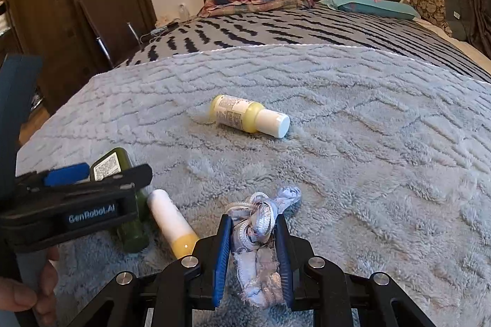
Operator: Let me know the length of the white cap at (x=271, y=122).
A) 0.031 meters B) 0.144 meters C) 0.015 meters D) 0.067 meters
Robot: A)
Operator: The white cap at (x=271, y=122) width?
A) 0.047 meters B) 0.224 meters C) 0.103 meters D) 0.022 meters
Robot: D)
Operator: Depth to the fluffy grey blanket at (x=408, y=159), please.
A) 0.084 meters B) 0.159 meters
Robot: B)
